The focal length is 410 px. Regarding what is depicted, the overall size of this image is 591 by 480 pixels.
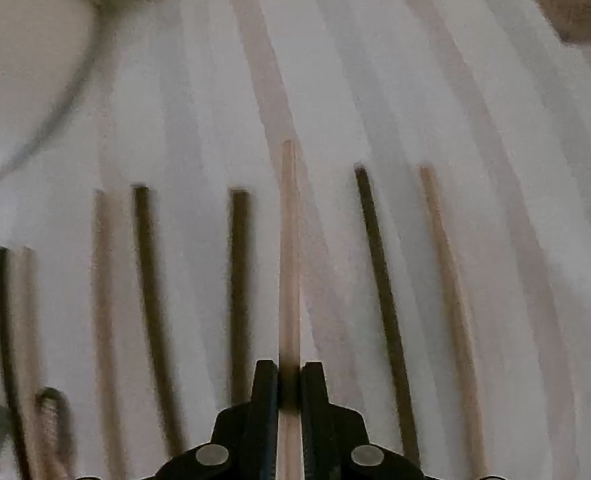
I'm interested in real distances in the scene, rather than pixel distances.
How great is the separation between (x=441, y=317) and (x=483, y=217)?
4.4 cm

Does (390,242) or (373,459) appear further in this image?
(390,242)

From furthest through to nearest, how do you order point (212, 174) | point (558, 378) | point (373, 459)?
1. point (212, 174)
2. point (558, 378)
3. point (373, 459)

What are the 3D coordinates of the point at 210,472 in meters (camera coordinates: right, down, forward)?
(-0.015, 0.042, 0.065)

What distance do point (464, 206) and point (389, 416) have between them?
88 millimetres

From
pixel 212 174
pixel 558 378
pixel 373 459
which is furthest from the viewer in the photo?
pixel 212 174

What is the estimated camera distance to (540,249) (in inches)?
5.82

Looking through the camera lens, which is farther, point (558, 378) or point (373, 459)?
point (558, 378)

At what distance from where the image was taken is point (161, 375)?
0.17 m

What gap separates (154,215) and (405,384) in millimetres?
130

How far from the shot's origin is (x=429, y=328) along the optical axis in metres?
0.15

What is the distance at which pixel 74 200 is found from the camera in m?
0.19

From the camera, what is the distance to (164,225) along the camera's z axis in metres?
0.18

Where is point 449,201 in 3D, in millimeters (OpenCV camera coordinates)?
(62, -16, 159)

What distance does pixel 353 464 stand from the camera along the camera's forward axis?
0.07m

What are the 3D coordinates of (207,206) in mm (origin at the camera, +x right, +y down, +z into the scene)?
(-38, -15, 178)

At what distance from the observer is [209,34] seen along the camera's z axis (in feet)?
0.65

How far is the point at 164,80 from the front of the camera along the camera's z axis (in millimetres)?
198

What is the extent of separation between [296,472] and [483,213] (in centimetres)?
12.0

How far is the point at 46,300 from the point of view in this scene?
0.604 feet

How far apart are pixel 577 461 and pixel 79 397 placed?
0.23 metres

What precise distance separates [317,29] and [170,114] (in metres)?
0.08
